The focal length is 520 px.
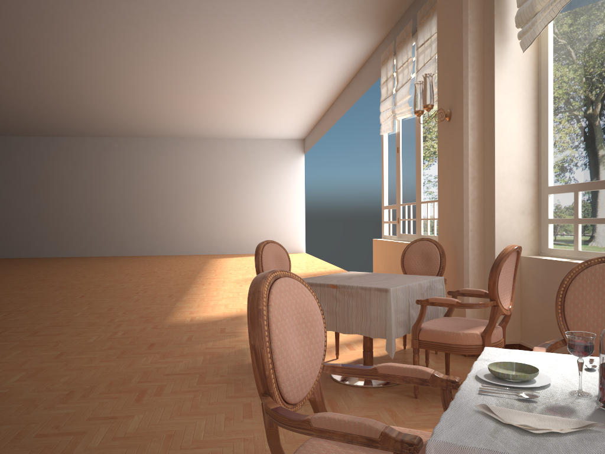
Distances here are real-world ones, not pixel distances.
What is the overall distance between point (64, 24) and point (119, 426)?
6852 millimetres

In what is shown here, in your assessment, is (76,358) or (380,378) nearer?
(380,378)

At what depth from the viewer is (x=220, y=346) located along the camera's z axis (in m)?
4.57

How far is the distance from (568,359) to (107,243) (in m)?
17.8

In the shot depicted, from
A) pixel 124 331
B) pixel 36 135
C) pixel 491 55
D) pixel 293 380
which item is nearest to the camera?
pixel 293 380

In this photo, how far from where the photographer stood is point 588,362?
1437 mm

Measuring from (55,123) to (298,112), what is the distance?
23.4 feet

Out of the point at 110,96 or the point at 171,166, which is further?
the point at 171,166

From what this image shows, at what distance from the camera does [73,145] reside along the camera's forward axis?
17464mm

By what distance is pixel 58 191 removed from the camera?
17.4 meters

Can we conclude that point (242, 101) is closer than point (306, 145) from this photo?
Yes

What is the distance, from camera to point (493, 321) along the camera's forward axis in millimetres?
2954

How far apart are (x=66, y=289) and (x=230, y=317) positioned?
4.17 m

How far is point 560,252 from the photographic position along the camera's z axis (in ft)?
12.2

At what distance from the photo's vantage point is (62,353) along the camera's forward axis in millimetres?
4352

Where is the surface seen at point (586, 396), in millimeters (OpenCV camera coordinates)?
(618, 355, 1141)

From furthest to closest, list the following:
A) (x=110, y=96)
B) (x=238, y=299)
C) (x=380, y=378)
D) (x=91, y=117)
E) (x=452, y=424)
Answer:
(x=91, y=117)
(x=110, y=96)
(x=238, y=299)
(x=380, y=378)
(x=452, y=424)

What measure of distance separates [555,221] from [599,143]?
2.16ft

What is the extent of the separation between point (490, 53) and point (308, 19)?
4217mm

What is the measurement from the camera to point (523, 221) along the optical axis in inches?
156

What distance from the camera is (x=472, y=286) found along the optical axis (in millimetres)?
4108

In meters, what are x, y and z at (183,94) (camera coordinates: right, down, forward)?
(-2.69, -3.15, 11.86)

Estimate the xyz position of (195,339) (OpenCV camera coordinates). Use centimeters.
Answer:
(-98, 98, 483)
